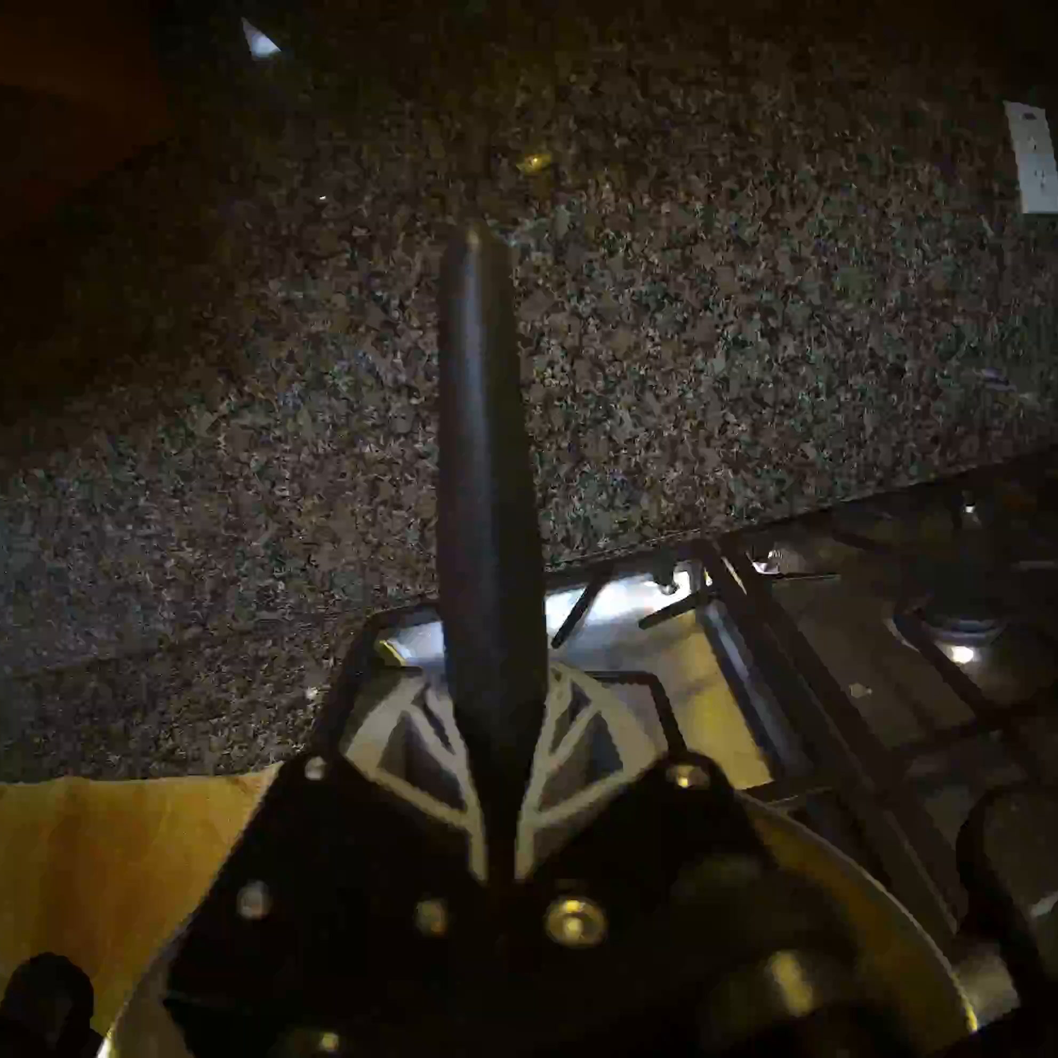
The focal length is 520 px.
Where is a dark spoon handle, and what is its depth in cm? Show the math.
Location: (482, 458)
Endpoints: (436, 556), (541, 551)
Size in pixels = √((541 − 436)² + (556 − 551)²) = 105 px
Physical size ≈ 2.1 cm
Depth = focal length × physical size ÷ size in pixels = 520 × 2.1 ÷ 105 = 10.4 cm
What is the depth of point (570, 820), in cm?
7.2
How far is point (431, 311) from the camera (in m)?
0.413
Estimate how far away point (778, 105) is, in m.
0.341
